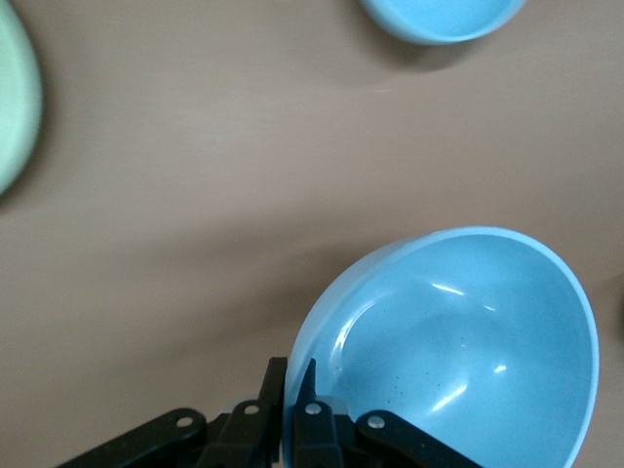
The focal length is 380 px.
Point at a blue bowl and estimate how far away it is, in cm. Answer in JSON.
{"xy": [458, 331], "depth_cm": 17.6}
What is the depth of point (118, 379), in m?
0.311
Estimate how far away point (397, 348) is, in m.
0.174
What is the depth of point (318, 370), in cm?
16.3
